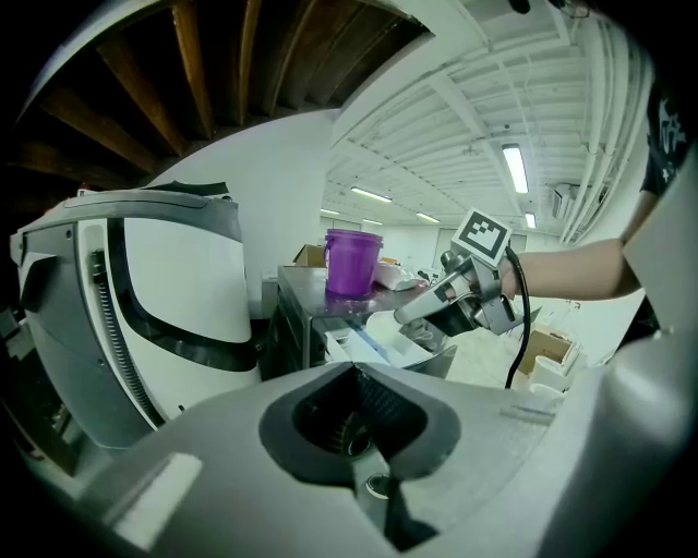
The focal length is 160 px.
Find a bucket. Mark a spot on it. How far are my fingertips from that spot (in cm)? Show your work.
Where the fingertips would meet: at (361, 355), depth ≈ 11.0 cm
Bucket: at (350, 251), depth ≈ 40.7 cm
Ahead = object depth - fingertip depth = 40.7 - 11.0 = 29.7 cm
Right of the fingertips ≈ -0.7 cm
Down from the fingertips ≈ -12.5 cm
Distance = √(ahead² + right² + down²) = √(29.7² + (-0.7)² + (-12.5)²) = 32.2 cm
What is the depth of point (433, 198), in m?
3.759
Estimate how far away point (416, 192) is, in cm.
362.7
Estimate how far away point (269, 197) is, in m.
1.330
